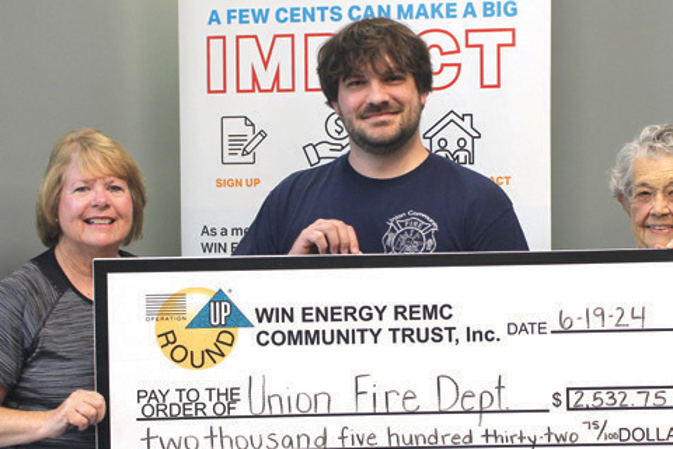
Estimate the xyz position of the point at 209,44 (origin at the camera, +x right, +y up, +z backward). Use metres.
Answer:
(-0.42, 0.59, -2.73)

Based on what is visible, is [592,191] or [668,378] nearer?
[668,378]

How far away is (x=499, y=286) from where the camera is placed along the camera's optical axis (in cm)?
167

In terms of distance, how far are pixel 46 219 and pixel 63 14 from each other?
1.01 metres

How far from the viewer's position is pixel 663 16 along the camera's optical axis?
2.76m

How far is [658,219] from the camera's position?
1.85 meters

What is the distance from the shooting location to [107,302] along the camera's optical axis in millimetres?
1683

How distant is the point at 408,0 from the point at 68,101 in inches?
44.9

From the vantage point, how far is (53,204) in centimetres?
192

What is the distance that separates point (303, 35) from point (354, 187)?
2.99 feet

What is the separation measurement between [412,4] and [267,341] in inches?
55.3

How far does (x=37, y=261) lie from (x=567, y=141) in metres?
1.82

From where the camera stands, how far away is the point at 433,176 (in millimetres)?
1960

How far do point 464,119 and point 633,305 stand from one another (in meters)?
1.12

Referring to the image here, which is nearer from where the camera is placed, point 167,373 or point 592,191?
point 167,373

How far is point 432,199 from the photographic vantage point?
1.92 metres

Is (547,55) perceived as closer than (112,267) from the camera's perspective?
No

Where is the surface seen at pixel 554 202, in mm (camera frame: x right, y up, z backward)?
(773, 77, -2877)

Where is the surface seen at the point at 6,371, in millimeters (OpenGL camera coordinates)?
(-720, -320, -1786)

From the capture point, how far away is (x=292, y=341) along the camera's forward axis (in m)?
1.69

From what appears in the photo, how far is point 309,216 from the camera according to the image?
197 cm
